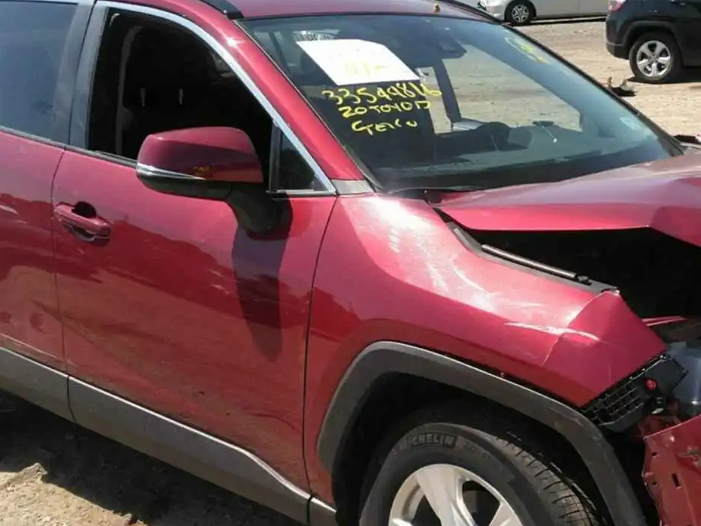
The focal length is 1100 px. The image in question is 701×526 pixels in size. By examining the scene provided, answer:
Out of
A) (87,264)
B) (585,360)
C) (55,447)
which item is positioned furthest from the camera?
(55,447)

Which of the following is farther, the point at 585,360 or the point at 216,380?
the point at 216,380

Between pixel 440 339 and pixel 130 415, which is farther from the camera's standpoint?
pixel 130 415

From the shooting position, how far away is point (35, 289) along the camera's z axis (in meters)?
3.91

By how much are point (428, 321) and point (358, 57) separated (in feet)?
3.85

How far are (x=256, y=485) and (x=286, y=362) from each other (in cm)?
44

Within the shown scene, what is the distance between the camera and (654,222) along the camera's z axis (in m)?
2.53

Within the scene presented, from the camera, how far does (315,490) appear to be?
3.10m

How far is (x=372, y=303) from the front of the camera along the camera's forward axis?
283 centimetres

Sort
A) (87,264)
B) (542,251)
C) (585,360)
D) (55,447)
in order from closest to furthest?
(585,360), (542,251), (87,264), (55,447)

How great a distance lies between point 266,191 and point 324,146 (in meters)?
0.21

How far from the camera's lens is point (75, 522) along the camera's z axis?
4.14 meters

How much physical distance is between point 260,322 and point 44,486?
181 cm

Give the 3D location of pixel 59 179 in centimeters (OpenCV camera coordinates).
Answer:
(-96, -27, 378)

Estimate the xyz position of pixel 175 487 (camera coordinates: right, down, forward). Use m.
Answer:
(-0.69, 0.89, 4.35)

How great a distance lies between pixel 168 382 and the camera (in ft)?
11.4

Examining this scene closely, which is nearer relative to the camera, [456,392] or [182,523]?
[456,392]

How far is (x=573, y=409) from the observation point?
7.88 ft

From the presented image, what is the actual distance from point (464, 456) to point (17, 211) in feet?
6.56

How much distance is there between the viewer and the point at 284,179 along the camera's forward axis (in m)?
3.22

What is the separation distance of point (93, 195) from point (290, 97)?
30.7 inches

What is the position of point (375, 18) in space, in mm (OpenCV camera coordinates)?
(90, -843, 3878)

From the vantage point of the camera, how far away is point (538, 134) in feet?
12.1
